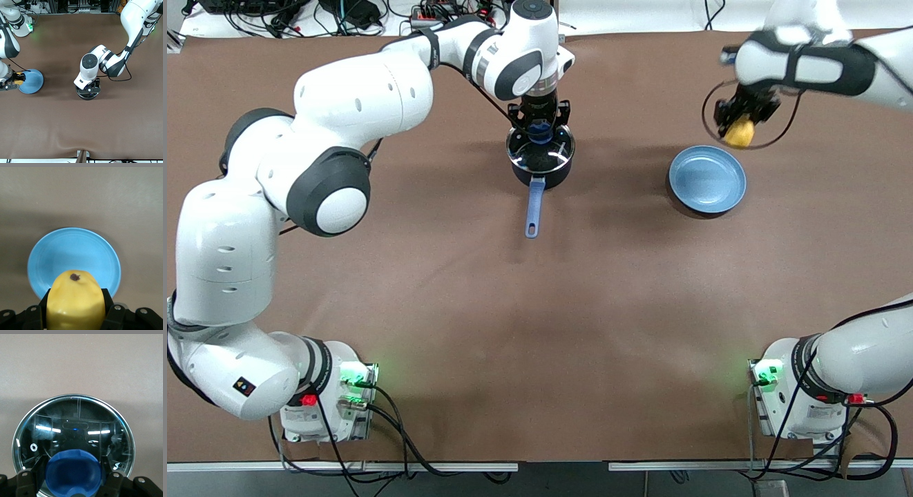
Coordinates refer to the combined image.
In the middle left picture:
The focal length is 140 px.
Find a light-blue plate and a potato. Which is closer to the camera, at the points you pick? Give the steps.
Light-blue plate: pixel (74, 254), depth ≈ 29.7 cm
Potato: pixel (74, 303), depth ≈ 11.4 cm
Compare the depths: 11.4 < 29.7
Closer to the camera: potato
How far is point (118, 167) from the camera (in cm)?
25.8
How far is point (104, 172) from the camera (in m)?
0.261
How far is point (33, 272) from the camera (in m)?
0.304
